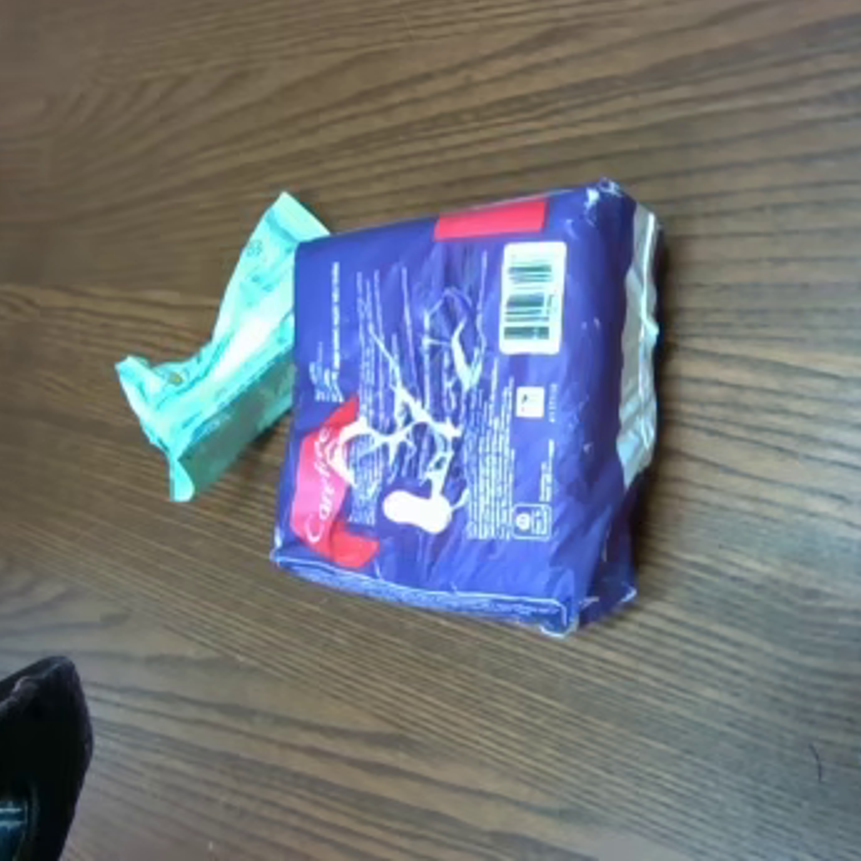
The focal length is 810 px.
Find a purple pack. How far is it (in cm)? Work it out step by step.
Position in the image: (475, 313)
Edge pixels: (454, 609), (486, 209)
Span in the image = √((486 − 454)² + (609 − 209)²) = 401 px
Real span ≈ 12.2 cm
Distance = focal length × real span ÷ span in the image = 810 × 12.2 ÷ 401 = 24.6 cm
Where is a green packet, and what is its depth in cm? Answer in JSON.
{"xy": [210, 400], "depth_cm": 34.1}
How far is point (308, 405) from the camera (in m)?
0.282
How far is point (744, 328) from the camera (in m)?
0.266
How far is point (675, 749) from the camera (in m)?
0.260
